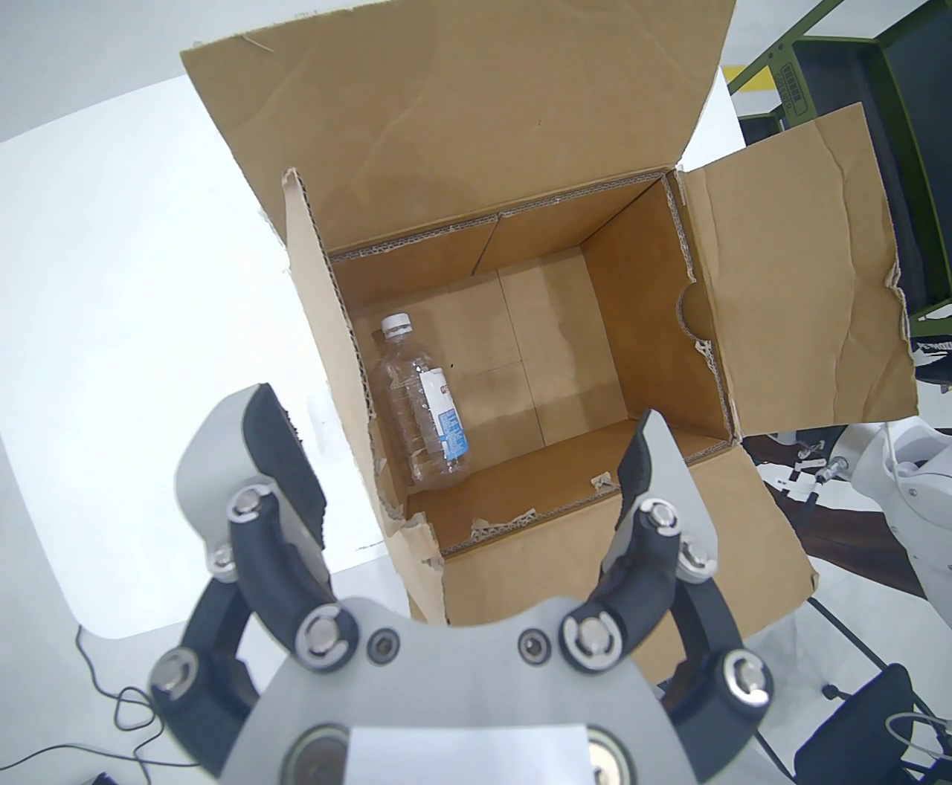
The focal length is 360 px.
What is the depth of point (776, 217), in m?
0.25
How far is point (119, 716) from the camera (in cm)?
38.6
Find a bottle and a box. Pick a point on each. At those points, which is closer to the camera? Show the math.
Bottle: pixel (407, 383), depth: about 35.2 cm
Box: pixel (484, 159), depth: about 22.4 cm
Compare the depths: 22.4 < 35.2
Answer: box
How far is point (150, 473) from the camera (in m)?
0.38
